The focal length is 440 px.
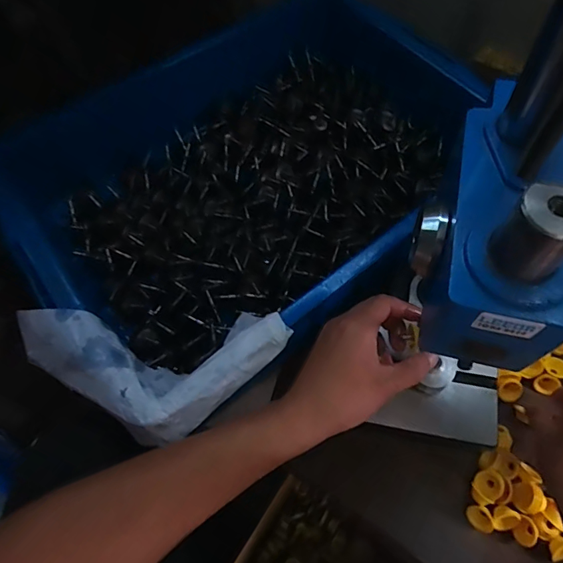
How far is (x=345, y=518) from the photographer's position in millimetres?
669

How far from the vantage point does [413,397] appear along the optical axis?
405mm

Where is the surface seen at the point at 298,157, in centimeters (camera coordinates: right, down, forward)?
(2.3, -16.3, 57.3)

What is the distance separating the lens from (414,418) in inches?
15.67

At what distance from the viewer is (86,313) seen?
0.383m

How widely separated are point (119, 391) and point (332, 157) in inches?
14.97

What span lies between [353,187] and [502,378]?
27.5cm

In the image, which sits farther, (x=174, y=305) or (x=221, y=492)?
(x=174, y=305)

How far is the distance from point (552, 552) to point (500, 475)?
0.227 ft

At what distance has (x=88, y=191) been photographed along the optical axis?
537 millimetres

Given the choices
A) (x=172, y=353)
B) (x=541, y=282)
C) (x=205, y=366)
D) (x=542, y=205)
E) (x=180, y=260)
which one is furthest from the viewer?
(x=180, y=260)

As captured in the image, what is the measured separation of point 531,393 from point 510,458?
0.075 m

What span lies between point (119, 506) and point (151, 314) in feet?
0.710

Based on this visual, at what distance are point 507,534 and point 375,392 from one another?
0.700ft

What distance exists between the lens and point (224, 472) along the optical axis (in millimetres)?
320

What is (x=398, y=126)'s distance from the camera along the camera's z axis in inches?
22.87

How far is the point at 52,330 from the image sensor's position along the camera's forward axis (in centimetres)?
37.8

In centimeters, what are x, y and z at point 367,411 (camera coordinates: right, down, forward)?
(6.7, 10.0, 33.9)

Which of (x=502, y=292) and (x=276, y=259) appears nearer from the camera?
(x=502, y=292)

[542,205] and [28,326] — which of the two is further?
[28,326]

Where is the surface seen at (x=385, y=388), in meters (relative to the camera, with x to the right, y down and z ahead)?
(0.081, 0.082, 0.340)

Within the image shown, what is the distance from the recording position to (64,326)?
1.228 ft

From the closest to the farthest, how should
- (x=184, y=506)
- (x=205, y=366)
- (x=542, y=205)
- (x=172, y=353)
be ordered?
(x=542, y=205) < (x=184, y=506) < (x=205, y=366) < (x=172, y=353)
